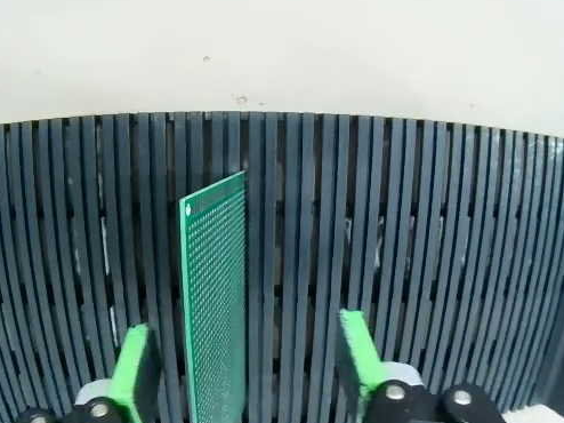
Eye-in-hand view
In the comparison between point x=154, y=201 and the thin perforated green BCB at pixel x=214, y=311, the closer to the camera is the thin perforated green BCB at pixel x=214, y=311.
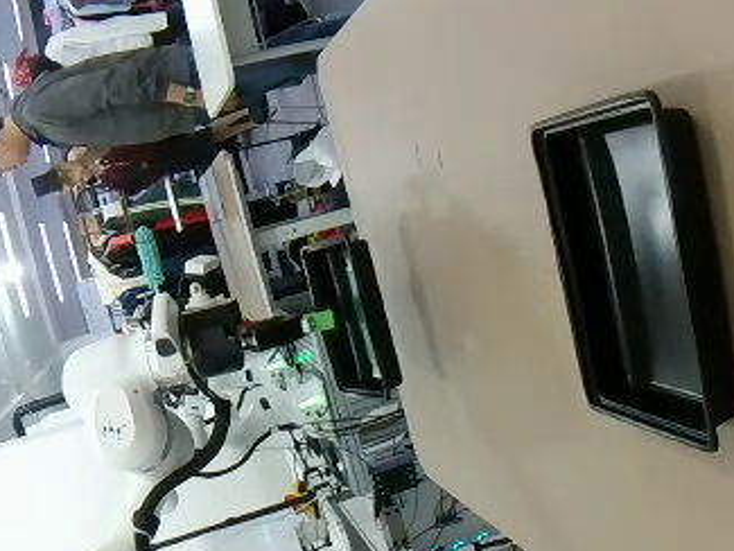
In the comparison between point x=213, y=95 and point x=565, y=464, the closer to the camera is point x=565, y=464.
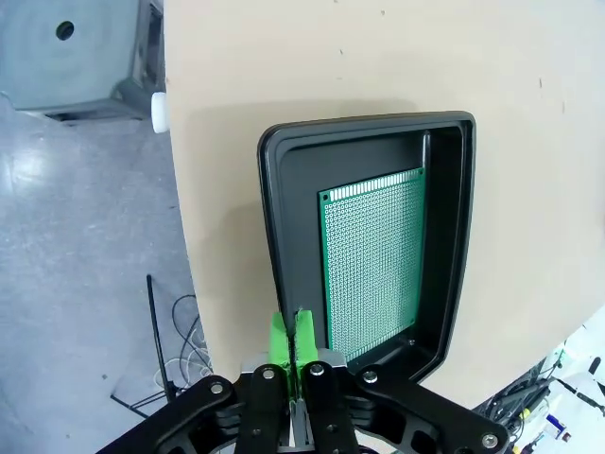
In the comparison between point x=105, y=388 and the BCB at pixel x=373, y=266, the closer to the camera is the BCB at pixel x=373, y=266.
